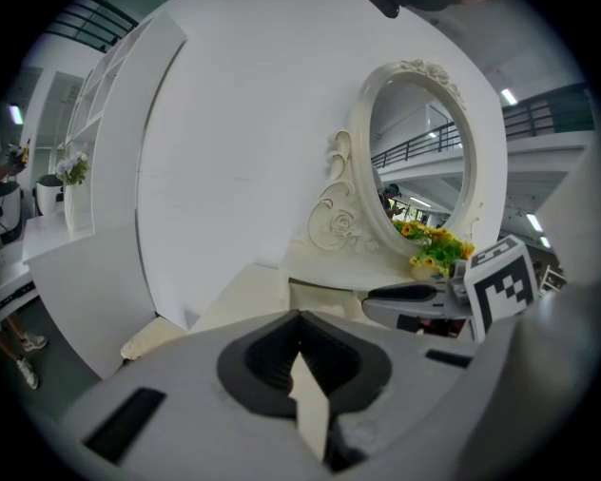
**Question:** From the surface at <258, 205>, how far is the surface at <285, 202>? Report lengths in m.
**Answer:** 0.090 m

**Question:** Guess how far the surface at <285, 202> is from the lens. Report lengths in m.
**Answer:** 0.420 m

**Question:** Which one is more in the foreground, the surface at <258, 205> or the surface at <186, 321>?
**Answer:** The surface at <258, 205>

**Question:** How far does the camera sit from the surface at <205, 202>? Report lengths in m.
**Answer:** 0.446 m

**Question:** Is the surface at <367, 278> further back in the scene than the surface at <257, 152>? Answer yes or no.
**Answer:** No

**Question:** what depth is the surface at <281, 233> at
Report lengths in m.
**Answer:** 0.446 m

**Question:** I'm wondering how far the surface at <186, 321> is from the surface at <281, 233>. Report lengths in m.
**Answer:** 0.774 m

